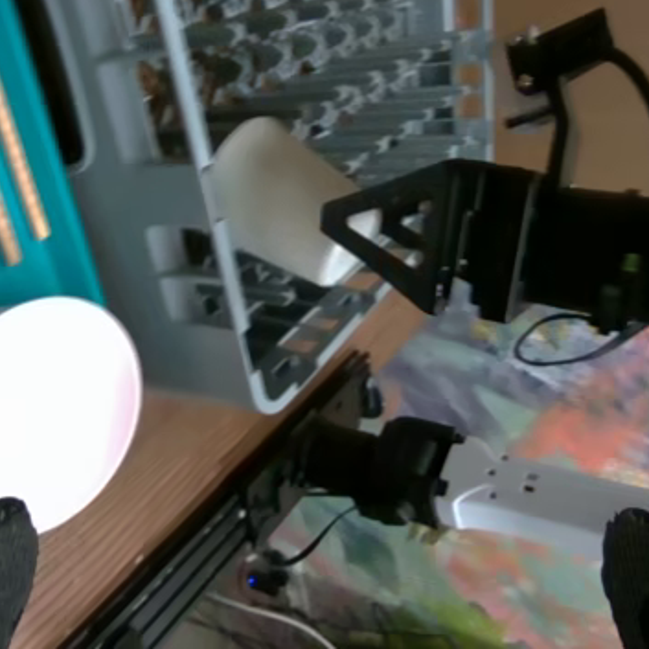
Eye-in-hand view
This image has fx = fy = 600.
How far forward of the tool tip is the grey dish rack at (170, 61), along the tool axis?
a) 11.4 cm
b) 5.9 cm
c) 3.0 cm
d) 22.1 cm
d
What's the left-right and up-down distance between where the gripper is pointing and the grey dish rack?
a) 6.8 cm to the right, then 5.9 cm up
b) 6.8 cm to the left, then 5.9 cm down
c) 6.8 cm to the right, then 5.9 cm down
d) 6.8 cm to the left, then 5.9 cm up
d
